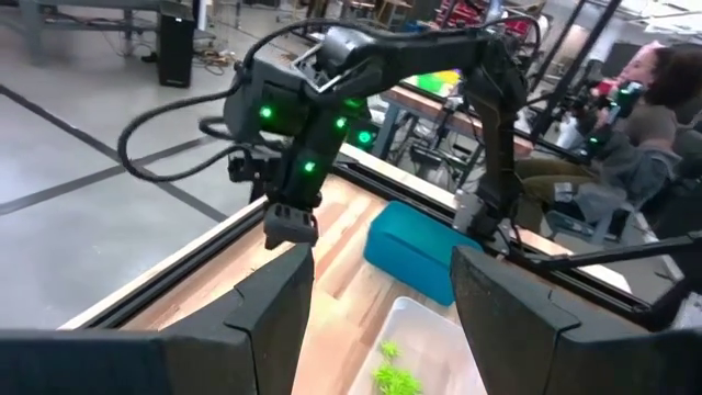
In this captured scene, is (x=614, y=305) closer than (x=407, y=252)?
No

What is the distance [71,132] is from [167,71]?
3.978ft

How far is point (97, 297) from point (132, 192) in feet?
2.329

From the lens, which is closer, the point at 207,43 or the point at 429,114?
the point at 429,114

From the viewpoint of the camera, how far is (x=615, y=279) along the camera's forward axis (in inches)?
31.11

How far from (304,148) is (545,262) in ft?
1.952

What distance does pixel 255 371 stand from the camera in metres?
0.062

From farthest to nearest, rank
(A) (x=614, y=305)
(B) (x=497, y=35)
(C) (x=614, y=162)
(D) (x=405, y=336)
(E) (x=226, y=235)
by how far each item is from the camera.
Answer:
1. (C) (x=614, y=162)
2. (A) (x=614, y=305)
3. (E) (x=226, y=235)
4. (D) (x=405, y=336)
5. (B) (x=497, y=35)

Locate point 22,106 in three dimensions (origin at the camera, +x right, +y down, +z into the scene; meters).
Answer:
(-2.059, -0.582, 2.190)

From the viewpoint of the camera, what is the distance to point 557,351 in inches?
2.42

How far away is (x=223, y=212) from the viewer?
76.08 inches

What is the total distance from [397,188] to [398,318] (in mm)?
413

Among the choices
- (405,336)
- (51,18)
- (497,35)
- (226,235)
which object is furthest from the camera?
(51,18)

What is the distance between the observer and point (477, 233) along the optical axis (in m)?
0.752

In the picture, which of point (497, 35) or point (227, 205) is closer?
point (497, 35)

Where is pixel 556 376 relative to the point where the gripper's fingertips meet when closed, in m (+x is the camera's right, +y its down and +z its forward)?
(0.026, 0.012, -0.047)

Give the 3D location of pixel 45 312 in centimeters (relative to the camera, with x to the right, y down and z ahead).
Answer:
(-105.7, 38.4, 120.8)

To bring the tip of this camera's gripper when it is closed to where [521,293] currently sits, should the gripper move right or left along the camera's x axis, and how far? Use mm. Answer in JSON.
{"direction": "right", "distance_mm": 25}

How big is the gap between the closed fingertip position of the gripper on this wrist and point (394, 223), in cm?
57.2

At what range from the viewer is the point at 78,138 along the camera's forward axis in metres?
2.089

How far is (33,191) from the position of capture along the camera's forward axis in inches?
64.93

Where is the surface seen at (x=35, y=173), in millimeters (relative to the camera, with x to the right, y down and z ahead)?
(-1582, -132, 1750)

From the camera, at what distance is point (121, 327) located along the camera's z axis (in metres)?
0.385

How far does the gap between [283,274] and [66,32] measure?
14.932ft

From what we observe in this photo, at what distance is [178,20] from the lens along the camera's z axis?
292.8 cm

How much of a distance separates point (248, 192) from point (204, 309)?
2.187 meters

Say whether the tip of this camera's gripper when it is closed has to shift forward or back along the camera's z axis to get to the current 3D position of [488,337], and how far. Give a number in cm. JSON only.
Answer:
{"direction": "back", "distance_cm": 2.5}
